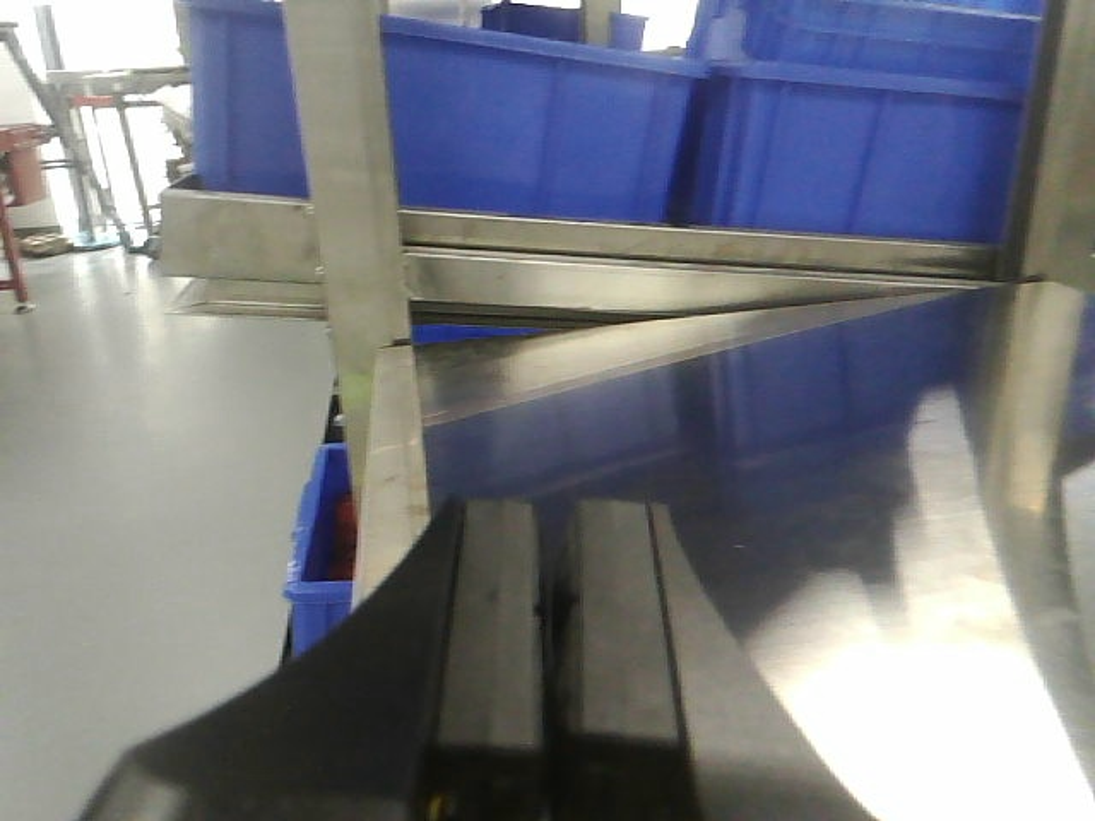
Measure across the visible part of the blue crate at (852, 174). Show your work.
Real size ~ 14.2 cm
Edges: (848, 233), (859, 72)
Size in the image = sqrt((859 - 848)**2 + (233 - 72)**2) = 161 px
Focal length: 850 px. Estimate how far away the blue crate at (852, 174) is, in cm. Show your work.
Depth = focal length * real size / size in the image = 850 * 14.2 / 161 = 75.0 cm
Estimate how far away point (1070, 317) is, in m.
0.68
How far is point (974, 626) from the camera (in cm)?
32.7
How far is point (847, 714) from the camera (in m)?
0.29
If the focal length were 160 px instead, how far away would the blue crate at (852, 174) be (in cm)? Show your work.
Depth = focal length * real size / size in the image = 160 * 14.2 / 161 = 14.1 cm
